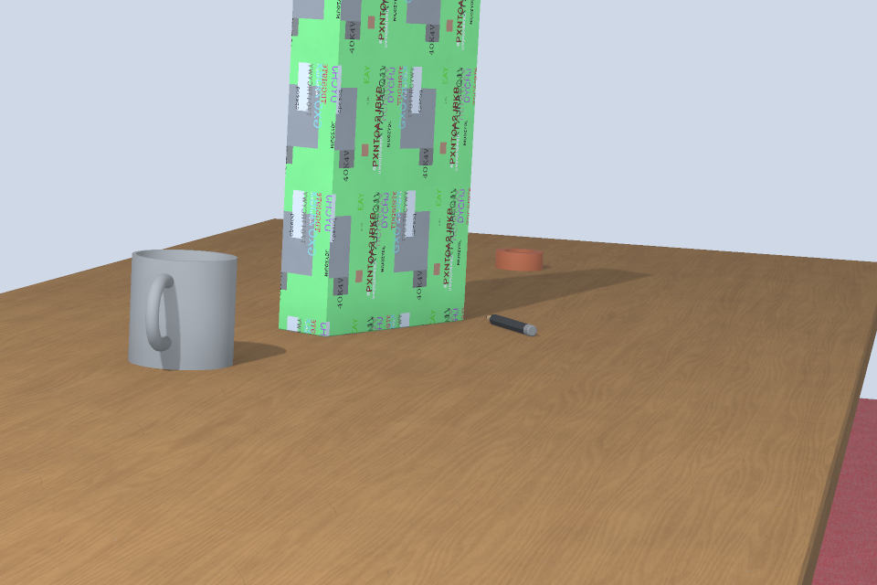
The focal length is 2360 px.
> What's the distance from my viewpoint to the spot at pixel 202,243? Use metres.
2.62 metres
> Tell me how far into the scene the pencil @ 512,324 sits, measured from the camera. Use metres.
2.03 metres
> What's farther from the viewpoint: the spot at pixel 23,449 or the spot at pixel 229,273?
the spot at pixel 229,273
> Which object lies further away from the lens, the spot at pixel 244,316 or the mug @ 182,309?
the spot at pixel 244,316
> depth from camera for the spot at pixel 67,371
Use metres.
1.70 metres
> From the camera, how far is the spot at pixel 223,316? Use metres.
1.74 metres
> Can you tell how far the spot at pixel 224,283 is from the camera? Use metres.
1.74 metres
